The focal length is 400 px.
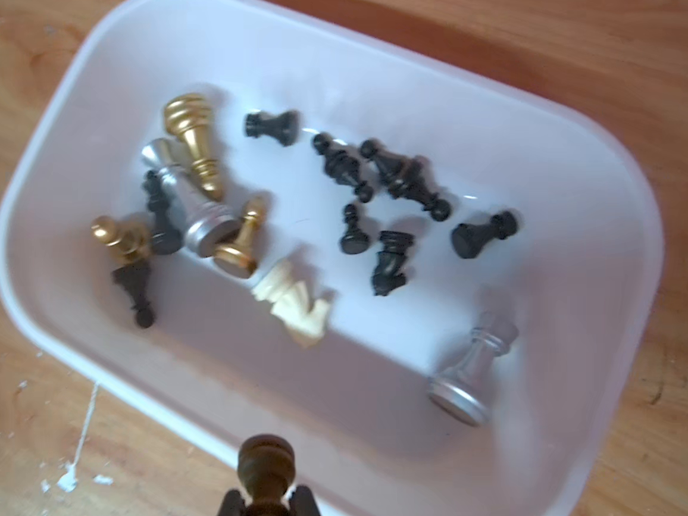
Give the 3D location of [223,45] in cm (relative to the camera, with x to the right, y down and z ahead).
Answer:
(-6.2, -9.9, 19.9)

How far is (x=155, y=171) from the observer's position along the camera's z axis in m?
0.21

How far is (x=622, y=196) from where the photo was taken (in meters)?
0.17

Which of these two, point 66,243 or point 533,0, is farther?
point 533,0

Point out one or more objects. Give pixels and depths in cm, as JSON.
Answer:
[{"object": "box", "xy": [328, 38], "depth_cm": 17.7}]

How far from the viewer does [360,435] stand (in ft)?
0.68

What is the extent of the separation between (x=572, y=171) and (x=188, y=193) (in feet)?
0.57

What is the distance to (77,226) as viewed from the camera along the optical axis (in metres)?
0.18

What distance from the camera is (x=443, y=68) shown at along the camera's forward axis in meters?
0.17

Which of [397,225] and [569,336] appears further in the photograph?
[397,225]

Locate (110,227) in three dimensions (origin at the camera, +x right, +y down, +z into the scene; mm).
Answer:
(-116, -14, 183)

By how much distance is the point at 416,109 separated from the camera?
0.635 feet

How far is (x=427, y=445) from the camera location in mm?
206

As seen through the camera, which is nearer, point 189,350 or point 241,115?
point 189,350

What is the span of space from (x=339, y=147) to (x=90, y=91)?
0.13 m

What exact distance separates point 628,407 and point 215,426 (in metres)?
0.19

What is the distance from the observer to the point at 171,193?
207mm

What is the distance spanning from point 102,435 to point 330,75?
0.21 meters
